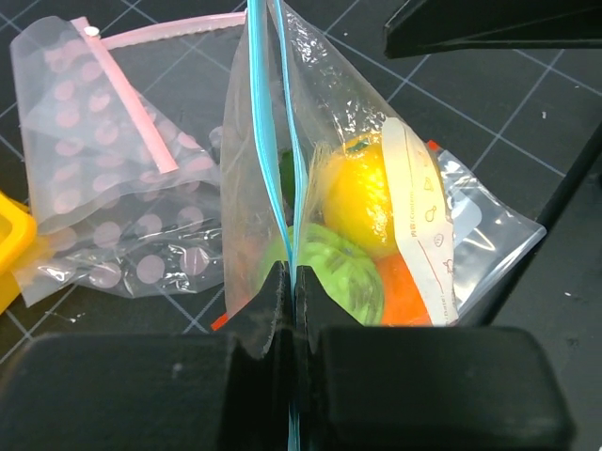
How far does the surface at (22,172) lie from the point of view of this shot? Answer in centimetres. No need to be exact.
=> approximately 38 centimetres
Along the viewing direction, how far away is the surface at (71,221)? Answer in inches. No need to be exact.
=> approximately 12 inches
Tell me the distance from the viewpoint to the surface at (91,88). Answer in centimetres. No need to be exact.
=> approximately 39 centimetres
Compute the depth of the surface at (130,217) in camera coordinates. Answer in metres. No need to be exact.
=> approximately 0.35 metres
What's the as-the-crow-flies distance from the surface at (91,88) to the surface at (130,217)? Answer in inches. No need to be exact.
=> approximately 6 inches
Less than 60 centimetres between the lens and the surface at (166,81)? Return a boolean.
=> true
